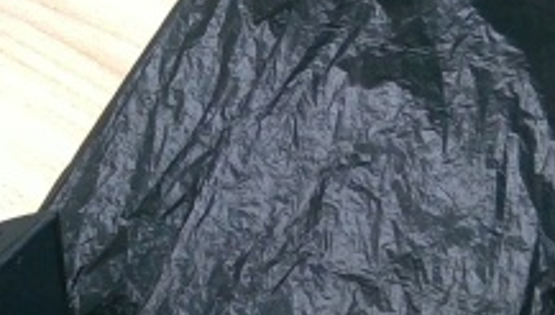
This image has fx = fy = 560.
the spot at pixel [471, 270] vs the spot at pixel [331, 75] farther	The spot at pixel [331, 75]
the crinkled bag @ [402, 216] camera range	4.4 in
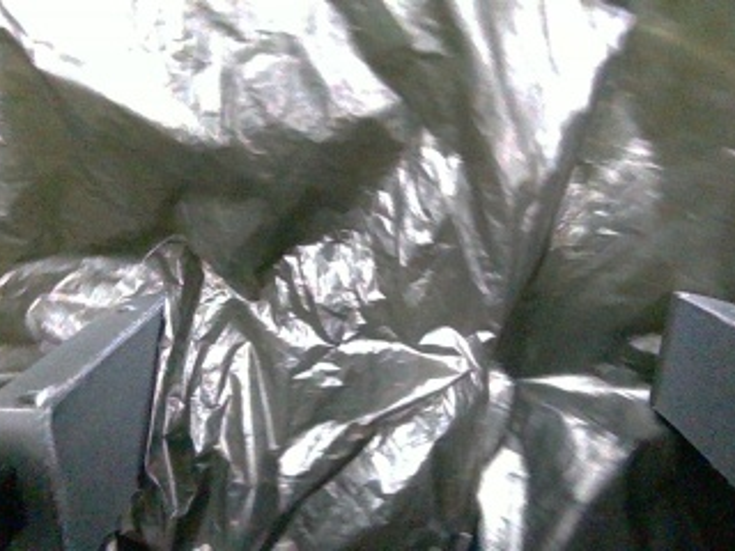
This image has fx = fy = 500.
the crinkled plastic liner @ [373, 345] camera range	3.9 in
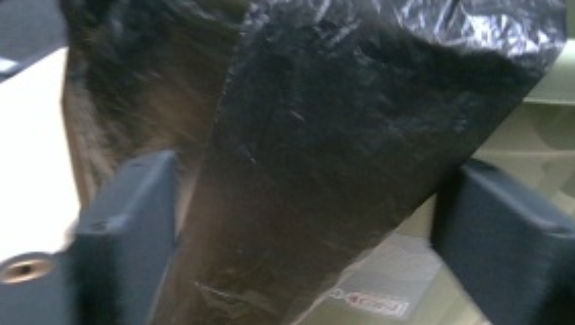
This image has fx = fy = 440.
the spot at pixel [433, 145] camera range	3.0 in
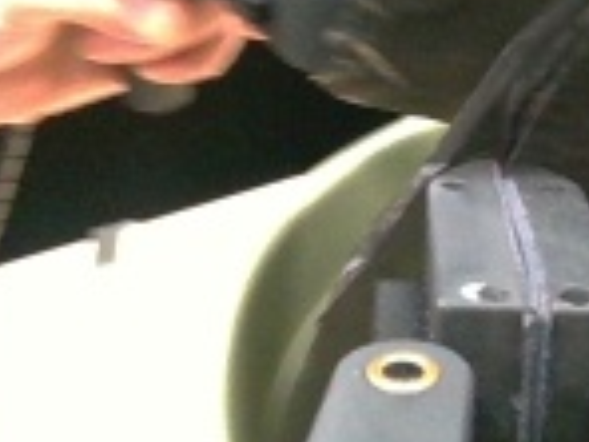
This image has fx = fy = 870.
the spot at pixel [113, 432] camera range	17.7 in
